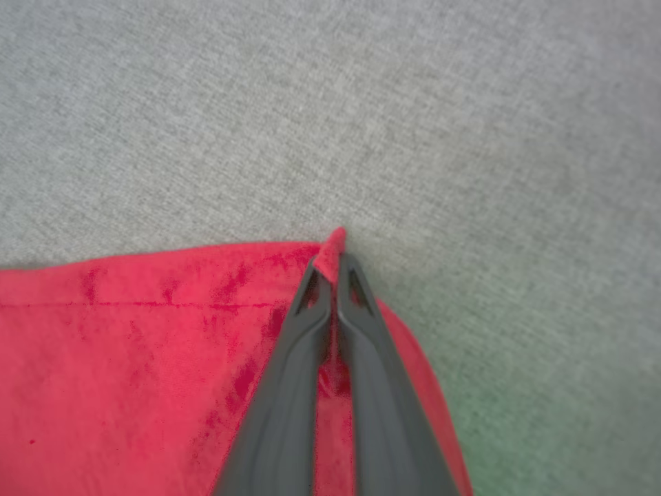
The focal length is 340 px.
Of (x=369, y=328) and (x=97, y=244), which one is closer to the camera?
(x=369, y=328)

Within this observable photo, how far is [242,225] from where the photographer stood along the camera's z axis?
0.340 ft

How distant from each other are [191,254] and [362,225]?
0.054 m

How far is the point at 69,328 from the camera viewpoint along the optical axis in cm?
10.6

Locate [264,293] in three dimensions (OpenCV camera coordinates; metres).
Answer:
(-0.019, 0.013, 0.100)

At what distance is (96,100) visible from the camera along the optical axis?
4.34 inches

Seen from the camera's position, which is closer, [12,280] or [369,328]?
[369,328]

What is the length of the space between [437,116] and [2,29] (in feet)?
0.525

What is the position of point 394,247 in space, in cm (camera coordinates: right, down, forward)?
(1.9, 0.0, 9.9)

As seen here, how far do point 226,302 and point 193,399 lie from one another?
0.100ft

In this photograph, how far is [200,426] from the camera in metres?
0.099

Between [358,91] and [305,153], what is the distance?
0.082 feet

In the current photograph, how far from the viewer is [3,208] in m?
0.113

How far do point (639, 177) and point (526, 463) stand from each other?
0.288ft

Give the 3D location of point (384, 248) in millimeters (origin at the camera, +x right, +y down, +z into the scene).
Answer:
(16, 0, 99)

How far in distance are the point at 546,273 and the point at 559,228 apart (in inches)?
0.53

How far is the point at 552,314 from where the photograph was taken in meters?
0.094

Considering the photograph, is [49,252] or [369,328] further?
[49,252]

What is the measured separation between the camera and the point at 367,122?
102 mm

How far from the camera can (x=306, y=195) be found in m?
0.102

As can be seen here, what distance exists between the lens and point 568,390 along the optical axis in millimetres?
93
